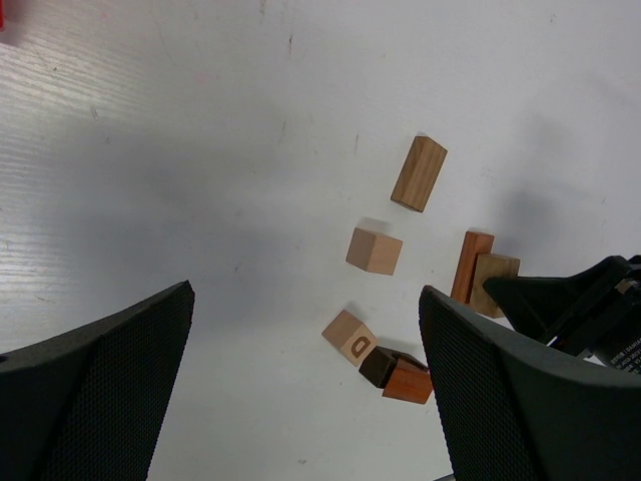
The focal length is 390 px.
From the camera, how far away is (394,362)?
14.00 inches

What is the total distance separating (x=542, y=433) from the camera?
2.55 inches

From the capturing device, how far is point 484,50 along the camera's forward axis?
35.4 centimetres

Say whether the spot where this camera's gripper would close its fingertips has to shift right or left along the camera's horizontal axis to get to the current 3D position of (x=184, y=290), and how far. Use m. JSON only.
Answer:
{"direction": "left", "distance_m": 0.043}

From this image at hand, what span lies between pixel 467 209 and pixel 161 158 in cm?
29.5

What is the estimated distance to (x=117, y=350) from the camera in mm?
96

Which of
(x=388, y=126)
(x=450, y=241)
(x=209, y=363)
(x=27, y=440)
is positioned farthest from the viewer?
(x=450, y=241)

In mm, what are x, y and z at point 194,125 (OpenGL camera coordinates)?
(-78, 73, -245)

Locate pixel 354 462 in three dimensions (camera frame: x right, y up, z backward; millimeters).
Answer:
(37, -232, -411)

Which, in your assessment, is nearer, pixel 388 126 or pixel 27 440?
pixel 27 440

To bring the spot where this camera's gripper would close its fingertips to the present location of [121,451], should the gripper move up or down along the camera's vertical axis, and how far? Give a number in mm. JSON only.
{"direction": "down", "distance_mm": 35}

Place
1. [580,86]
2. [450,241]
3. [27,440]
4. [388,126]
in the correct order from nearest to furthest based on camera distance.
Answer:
[27,440] < [388,126] < [450,241] < [580,86]

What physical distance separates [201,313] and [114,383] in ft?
0.620

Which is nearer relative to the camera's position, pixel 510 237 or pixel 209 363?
pixel 209 363

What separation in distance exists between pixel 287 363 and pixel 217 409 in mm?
66

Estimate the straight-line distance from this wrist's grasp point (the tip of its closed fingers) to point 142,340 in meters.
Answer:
0.060

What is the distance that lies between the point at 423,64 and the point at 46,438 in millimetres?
341

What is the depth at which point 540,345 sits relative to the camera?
89 mm

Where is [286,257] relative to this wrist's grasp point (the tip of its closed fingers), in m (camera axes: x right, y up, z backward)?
(-0.019, 0.007, -0.155)

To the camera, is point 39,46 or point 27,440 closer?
point 27,440

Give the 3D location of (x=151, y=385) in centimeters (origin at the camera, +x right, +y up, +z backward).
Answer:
(-4.9, -4.2, -11.4)

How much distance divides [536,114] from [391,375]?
1.030 feet

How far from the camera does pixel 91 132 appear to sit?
21.8 cm

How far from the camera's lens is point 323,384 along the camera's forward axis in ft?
1.176

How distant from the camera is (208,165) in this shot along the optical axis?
256mm

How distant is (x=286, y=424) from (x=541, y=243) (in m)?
0.374

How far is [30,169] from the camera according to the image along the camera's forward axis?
208 mm
